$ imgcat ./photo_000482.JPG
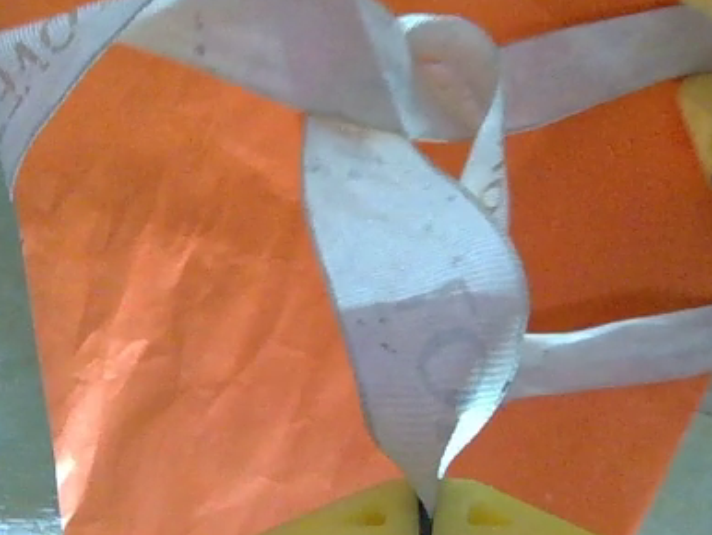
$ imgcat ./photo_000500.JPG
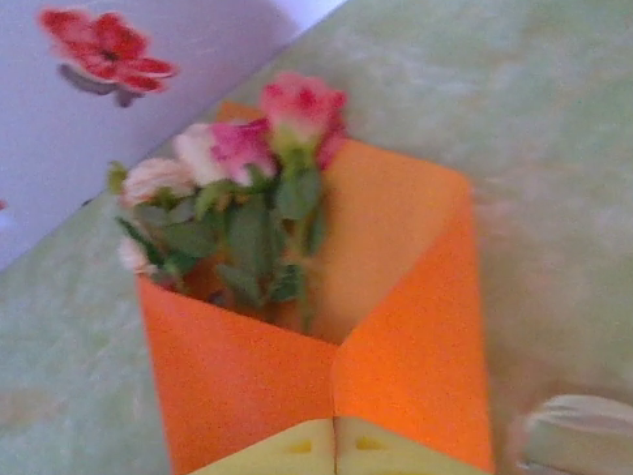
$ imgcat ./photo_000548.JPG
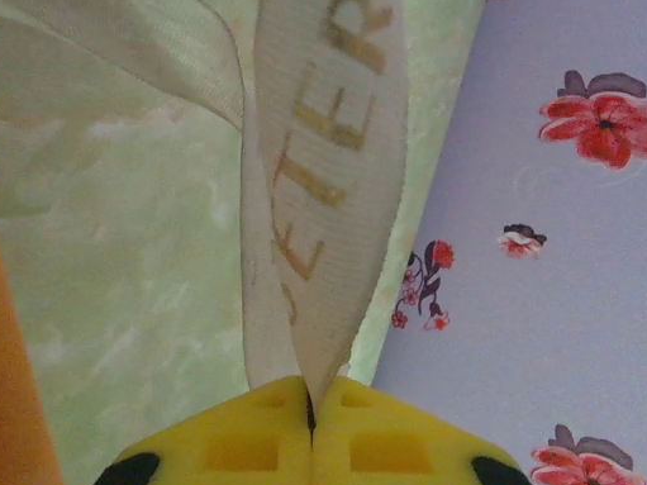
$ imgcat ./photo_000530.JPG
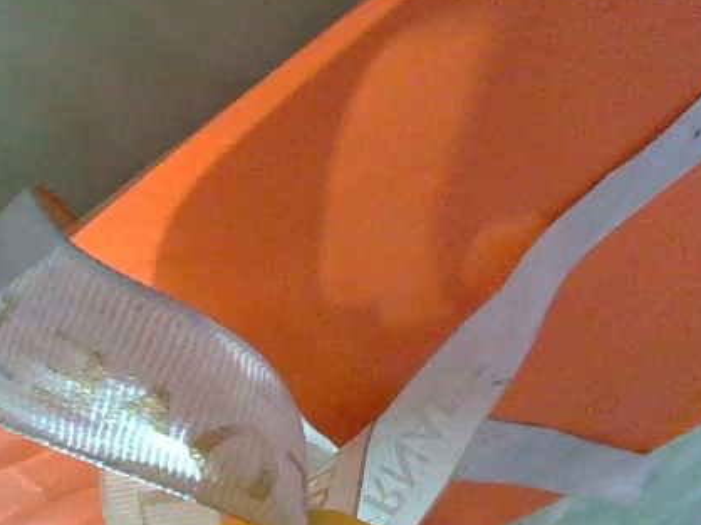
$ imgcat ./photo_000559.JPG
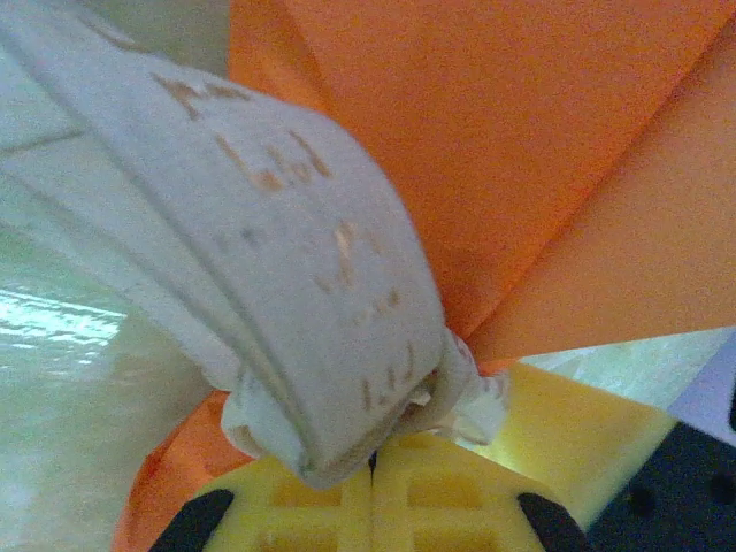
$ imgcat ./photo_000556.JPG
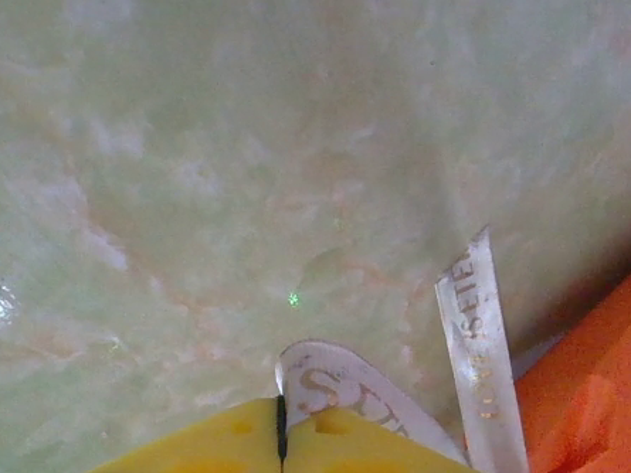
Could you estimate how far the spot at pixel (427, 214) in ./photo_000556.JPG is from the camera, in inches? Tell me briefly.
Its depth is about 8.1 in.

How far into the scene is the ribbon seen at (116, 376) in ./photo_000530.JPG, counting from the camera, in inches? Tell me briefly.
Its depth is about 2.7 in.

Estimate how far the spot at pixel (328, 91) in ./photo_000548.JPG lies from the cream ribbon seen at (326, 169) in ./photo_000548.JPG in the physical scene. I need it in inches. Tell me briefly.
Approximately 0.4 in.

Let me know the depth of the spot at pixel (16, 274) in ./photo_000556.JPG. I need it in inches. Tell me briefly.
I'd estimate 5.5 in.

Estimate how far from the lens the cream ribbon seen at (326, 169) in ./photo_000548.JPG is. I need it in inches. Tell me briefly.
2.8 in from the camera.

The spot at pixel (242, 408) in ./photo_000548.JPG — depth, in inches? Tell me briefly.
Roughly 3.1 in.

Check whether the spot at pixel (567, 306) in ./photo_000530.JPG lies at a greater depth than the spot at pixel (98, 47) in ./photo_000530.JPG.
yes

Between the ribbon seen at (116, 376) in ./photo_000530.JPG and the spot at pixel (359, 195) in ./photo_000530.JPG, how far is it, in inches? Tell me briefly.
It comes to 2.7 in.

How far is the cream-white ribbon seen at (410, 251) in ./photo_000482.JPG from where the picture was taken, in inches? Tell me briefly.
Roughly 4.3 in.

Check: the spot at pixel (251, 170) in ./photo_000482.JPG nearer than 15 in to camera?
yes

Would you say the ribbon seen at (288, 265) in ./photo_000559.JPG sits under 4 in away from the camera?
yes

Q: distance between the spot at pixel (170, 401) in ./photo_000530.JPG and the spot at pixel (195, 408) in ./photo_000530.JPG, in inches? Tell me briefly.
Roughly 0.1 in.

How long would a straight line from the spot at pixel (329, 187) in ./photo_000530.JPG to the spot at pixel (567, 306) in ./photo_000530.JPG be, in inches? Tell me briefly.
Somewhere around 3.6 in.

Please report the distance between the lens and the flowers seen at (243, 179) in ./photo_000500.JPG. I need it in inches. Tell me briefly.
Maybe 16.1 in.

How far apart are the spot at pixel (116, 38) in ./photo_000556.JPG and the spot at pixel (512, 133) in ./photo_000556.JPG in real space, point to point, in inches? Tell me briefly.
My estimate is 5.6 in.

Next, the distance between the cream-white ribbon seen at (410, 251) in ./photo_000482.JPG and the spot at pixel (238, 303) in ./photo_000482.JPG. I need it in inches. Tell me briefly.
Approximately 3.8 in.

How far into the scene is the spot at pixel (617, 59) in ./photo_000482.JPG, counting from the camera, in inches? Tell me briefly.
Around 8.1 in.

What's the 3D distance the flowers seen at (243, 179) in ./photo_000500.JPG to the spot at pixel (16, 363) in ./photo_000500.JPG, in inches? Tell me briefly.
Around 16.9 in.

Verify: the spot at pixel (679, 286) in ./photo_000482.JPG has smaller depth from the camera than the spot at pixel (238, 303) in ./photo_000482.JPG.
no

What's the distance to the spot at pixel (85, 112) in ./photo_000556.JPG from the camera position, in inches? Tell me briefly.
Around 4.9 in.

